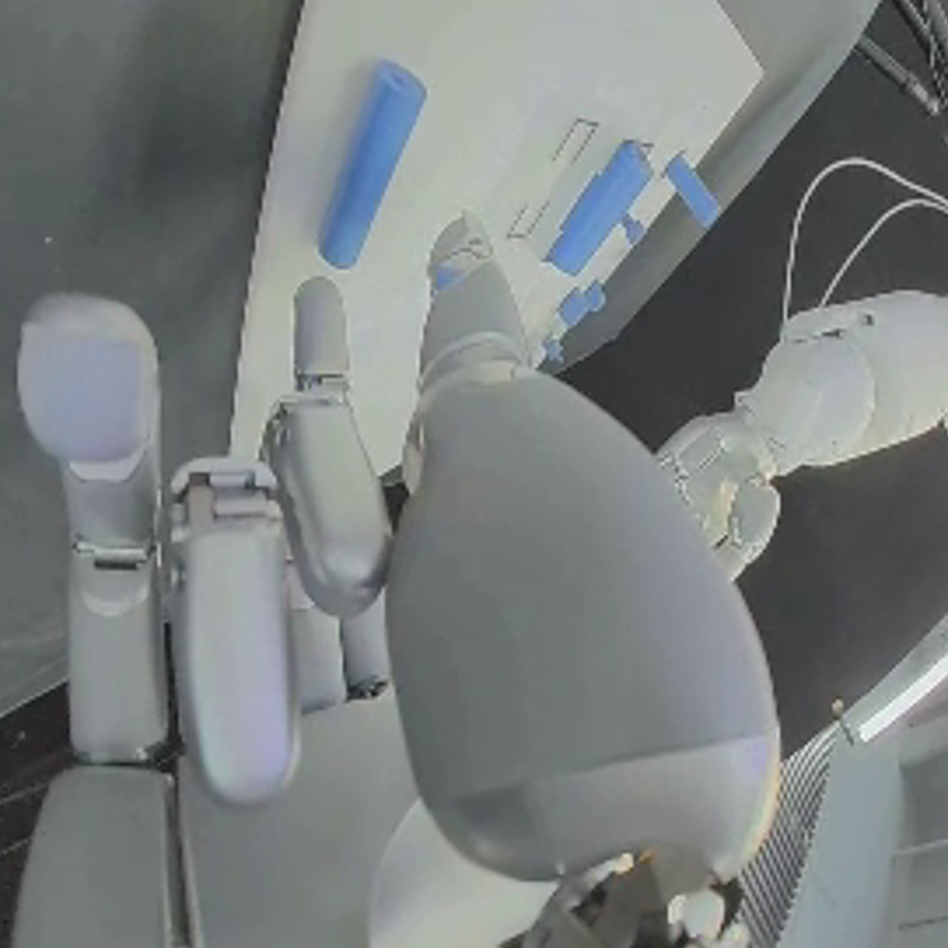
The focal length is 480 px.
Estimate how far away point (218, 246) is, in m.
0.129
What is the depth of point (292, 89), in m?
0.101
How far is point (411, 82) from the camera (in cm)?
10.9
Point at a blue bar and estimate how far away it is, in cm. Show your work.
Pixel: (386, 117)
Opposite edges: (338, 267), (403, 72)
Span in the image = sqrt((403 - 338)^2 + (267 - 72)^2) = 206 px
True span: about 5.0 cm
Depth = focal length * true span / span in the image = 480 * 5.0 / 206 = 11.7 cm
